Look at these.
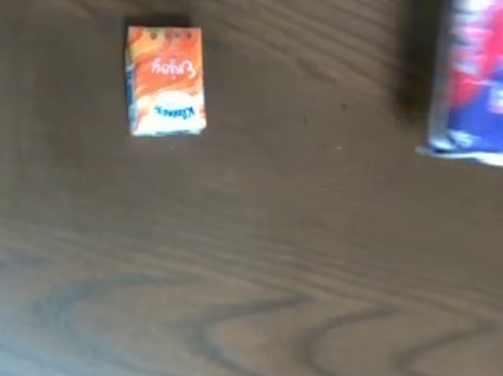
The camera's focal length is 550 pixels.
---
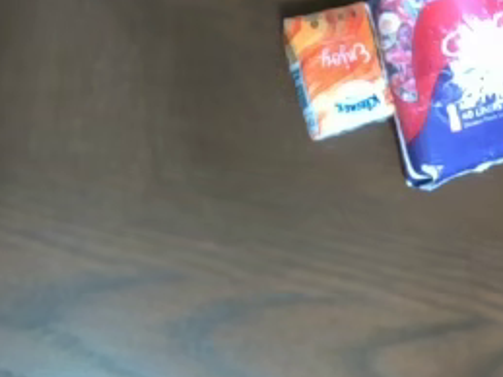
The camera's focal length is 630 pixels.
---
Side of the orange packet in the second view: right.
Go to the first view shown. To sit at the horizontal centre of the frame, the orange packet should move right.
